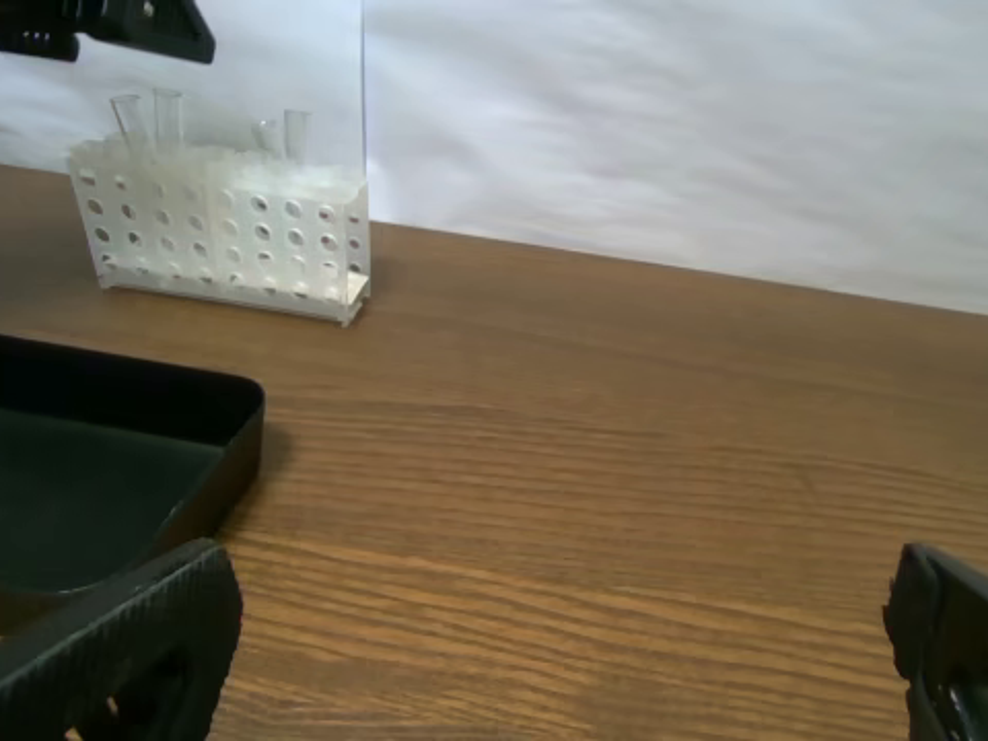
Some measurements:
Question: how much do we shift the wrist sideways to center the fingers on the black tray @ (x=85, y=451)
Give it in centimetres. Round it.
Answer: My estimate is 24 centimeters to the left.

Question: Advance the TCP 31 centimeters along its approach direction: would it remain short of the black tray @ (x=85, y=451)?
Answer: no

